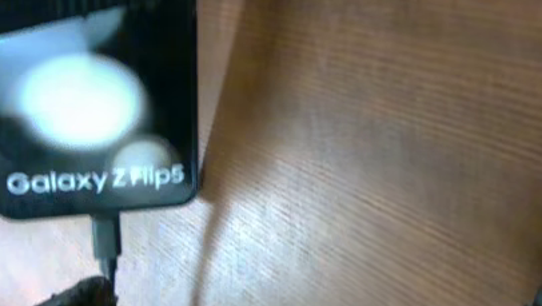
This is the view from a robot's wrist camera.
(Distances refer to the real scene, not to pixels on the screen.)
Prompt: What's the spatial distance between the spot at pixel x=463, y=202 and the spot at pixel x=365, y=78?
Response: 47 mm.

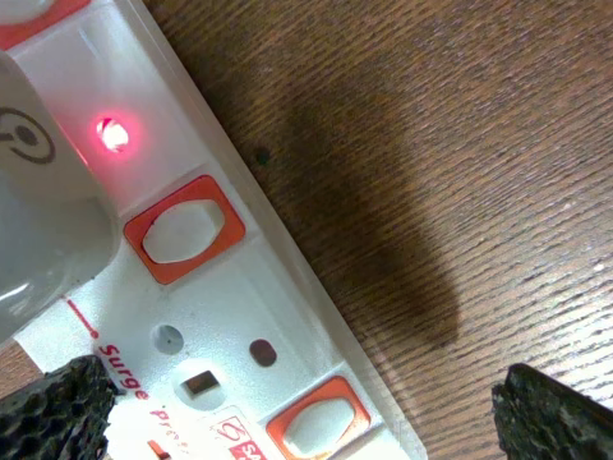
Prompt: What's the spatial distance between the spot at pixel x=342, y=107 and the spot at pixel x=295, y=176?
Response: 20 mm.

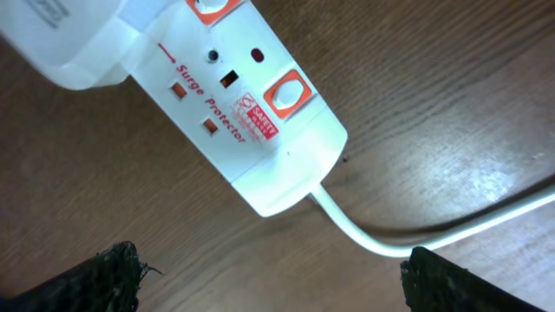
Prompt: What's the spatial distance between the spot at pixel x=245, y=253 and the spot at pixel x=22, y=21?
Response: 163 mm.

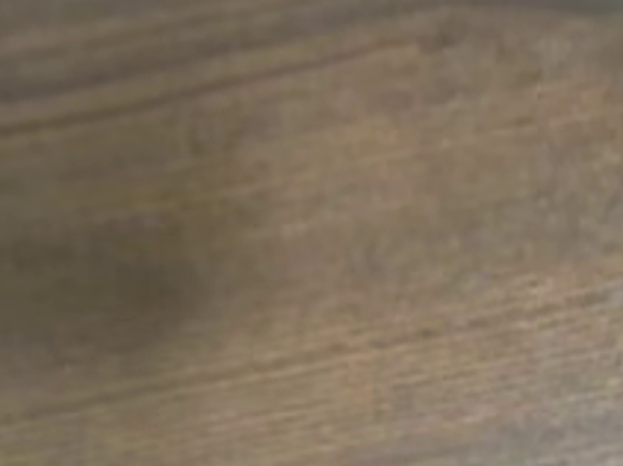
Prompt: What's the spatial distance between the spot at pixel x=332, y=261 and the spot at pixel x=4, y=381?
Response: 85 mm.

